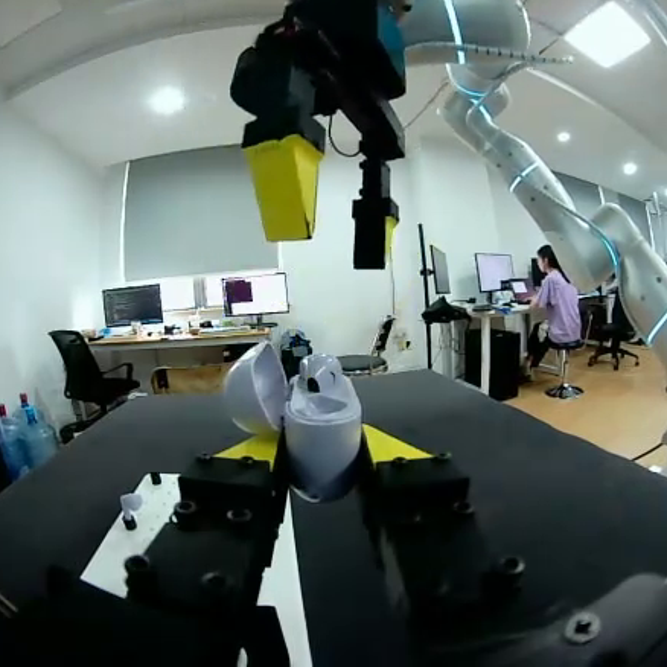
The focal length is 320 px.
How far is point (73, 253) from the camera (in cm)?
220.1
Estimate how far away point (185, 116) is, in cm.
212.9
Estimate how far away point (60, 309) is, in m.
1.992
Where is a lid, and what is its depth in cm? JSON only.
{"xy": [255, 386], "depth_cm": 10.7}
